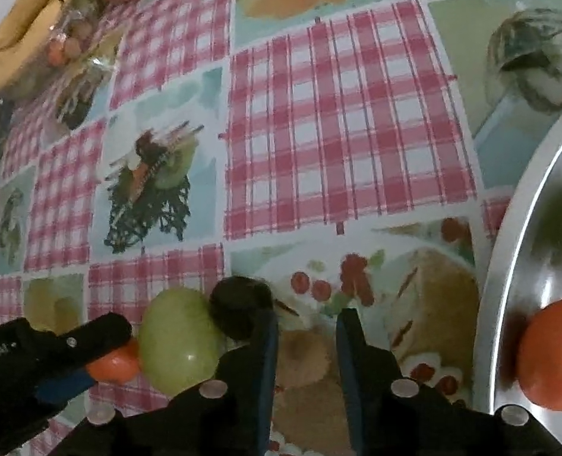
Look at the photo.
The actual distance between the metal tray @ (530,187) and the spot at (364,452) is close to 3.8 in.
In this photo, of the spot at (308,168) and the metal tray @ (530,187), the more distant one is the spot at (308,168).
In terms of distance to the camera, between the spot at (555,77) and the spot at (364,452) the larger belongs to the spot at (555,77).
From the lens, the spot at (451,397) is about 4.9 in away.
Of the spot at (136,437) and the spot at (29,312), the camera is farther from the spot at (29,312).
The real-world distance between the spot at (161,58) and the spot at (29,312) is approximately 9.9 in.
